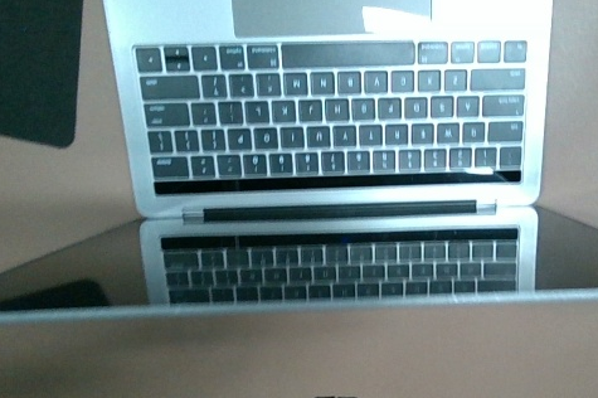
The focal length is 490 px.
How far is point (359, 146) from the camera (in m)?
0.356
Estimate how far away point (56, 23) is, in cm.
32.6
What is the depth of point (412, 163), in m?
0.361
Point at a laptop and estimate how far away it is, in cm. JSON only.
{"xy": [307, 76], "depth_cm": 34.0}
